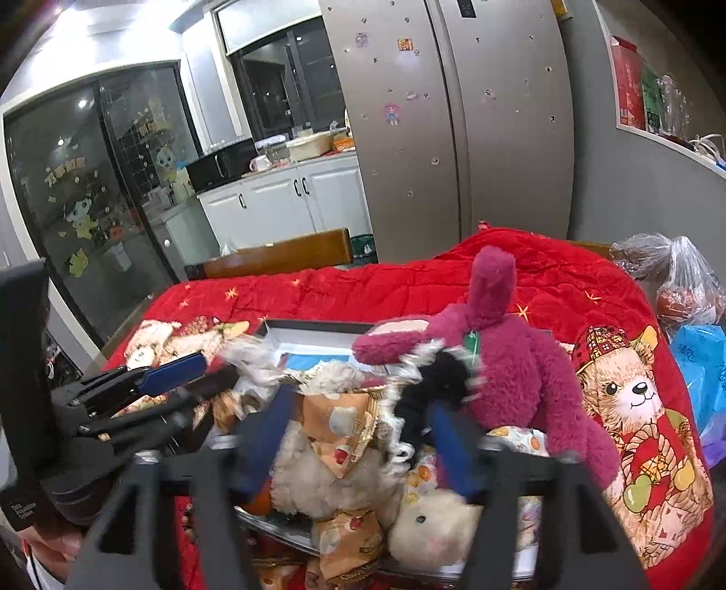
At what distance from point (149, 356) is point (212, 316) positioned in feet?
0.465

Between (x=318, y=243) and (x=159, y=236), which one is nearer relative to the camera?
(x=318, y=243)

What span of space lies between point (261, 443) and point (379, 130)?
43.56 inches

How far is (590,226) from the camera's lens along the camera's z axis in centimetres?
78.3

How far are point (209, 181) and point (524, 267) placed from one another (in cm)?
202.0

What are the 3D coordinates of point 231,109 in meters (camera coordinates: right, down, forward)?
(-0.964, -1.558, 1.543)

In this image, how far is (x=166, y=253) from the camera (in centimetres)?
163.9

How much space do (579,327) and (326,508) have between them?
0.301m

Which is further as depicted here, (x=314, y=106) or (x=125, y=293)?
(x=314, y=106)

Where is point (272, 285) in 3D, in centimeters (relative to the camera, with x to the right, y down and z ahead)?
(-14.1, -4.7, 44.9)

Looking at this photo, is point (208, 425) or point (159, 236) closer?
point (208, 425)

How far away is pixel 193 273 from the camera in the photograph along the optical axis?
61.8 centimetres

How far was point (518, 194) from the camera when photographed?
902 mm

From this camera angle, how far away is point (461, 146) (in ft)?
2.824

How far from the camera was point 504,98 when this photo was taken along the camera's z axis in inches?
26.35

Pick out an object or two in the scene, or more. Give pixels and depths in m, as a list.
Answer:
- magenta plush rabbit (512,371): 0.136 m
- black-and-white frilly scrunchie (431,386): 0.131 m

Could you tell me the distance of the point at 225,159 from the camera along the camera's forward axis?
1484mm

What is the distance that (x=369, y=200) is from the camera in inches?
44.07
